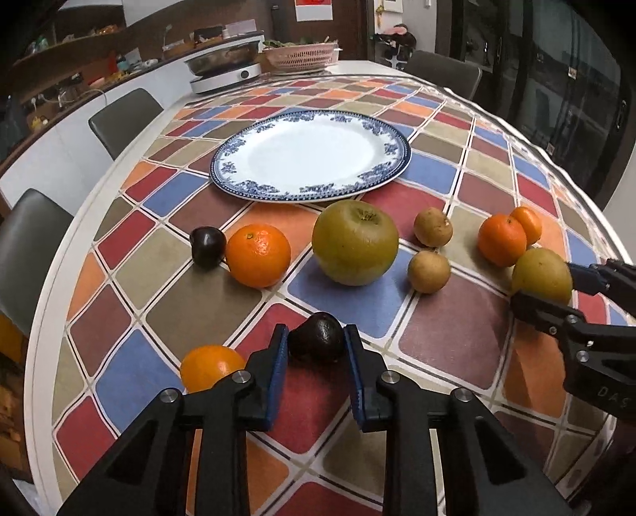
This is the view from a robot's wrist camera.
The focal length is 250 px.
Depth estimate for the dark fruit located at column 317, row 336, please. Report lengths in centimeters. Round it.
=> Roughly 11cm
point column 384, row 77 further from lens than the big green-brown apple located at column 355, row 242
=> Yes
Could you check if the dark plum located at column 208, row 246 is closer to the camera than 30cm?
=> Yes
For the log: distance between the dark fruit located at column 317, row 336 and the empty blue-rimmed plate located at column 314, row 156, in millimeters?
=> Roughly 199mm
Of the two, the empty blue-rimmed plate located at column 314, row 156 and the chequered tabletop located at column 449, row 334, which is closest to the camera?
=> The chequered tabletop
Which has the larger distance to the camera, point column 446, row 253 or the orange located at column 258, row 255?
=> Point column 446, row 253
